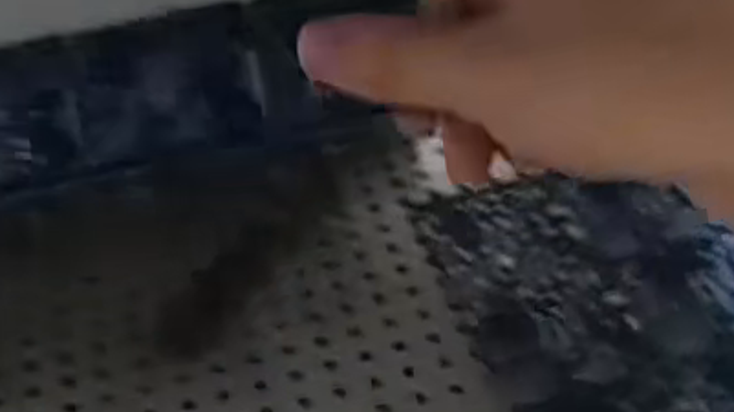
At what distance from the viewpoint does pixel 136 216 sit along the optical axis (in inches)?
14.44

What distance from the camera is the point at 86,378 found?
1.034 ft

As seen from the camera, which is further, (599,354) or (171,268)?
(171,268)

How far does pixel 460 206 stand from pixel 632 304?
6.8cm

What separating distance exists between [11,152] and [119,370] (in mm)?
66

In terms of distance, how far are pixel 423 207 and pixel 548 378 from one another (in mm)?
81

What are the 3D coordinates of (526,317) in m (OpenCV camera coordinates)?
(0.045, 0.032, 0.313)

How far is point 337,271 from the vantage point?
1.111 feet

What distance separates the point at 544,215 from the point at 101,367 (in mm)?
140

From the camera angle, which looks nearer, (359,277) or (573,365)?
(573,365)

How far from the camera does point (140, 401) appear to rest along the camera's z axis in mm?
306

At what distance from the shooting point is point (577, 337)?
0.306m

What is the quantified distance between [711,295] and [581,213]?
0.051 metres

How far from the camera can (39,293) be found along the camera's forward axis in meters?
0.342

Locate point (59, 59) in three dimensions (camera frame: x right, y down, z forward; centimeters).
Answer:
(-8.3, -4.0, 31.1)

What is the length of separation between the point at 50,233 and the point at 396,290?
0.114 meters

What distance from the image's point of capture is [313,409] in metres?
0.298

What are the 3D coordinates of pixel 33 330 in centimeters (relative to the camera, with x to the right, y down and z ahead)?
(-9.7, 3.6, 33.2)

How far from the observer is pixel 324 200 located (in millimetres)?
360

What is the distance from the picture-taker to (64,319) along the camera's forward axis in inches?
13.16

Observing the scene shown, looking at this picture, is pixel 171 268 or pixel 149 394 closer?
pixel 149 394
